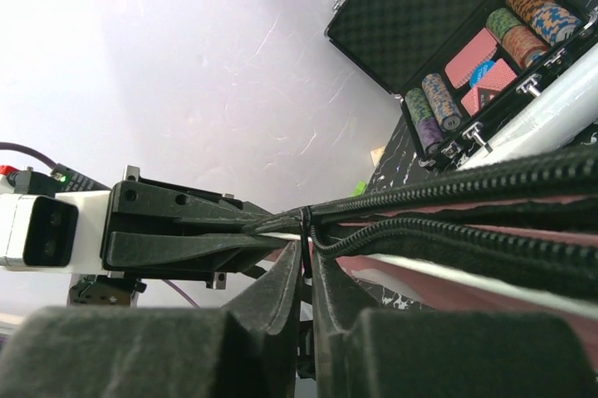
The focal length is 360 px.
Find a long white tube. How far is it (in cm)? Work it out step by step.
Location: (573, 83)
Opposite edges: (555, 80), (592, 121)
Size in pixels = √((592 - 555)² + (121 - 80)²) = 55 px
True size ≈ 6.5 cm
Depth = focal length · true size / size in pixels = 360 · 6.5 / 55 = 42.5 cm
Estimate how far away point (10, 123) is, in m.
0.606
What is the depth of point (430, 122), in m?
0.633
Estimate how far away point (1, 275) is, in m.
0.648
